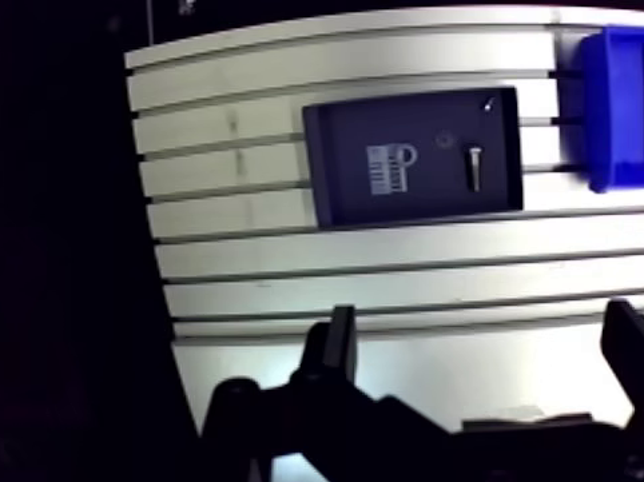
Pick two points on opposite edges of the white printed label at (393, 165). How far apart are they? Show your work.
Actual size ~ 4.9 cm
Opposite edges: (391, 145), (396, 192)
Size in pixels = sqrt((396 - 391)**2 + (192 - 145)**2) = 47 px
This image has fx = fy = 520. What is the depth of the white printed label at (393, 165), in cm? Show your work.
Distance = focal length * actual size / size in pixels = 520 * 4.9 / 47 = 54.2 cm
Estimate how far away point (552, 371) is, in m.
0.586
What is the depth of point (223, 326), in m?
0.588
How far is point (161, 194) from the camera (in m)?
0.540
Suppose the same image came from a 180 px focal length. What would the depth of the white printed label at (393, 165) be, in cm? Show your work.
Distance = focal length * actual size / size in pixels = 180 * 4.9 / 47 = 18.8 cm
